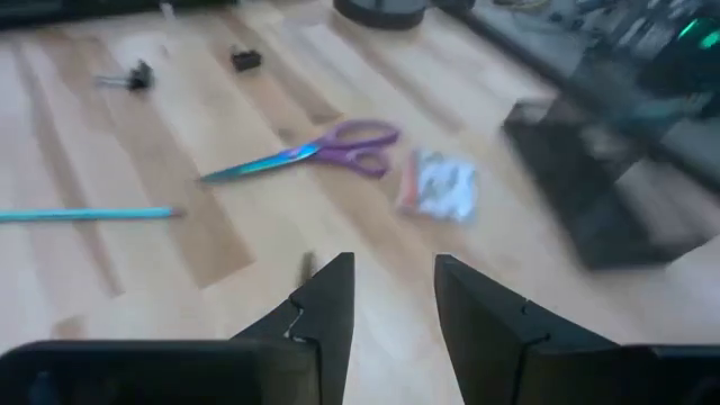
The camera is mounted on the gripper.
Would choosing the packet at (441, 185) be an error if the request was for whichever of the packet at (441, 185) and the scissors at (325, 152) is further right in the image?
no
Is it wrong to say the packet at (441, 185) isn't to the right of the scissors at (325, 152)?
yes
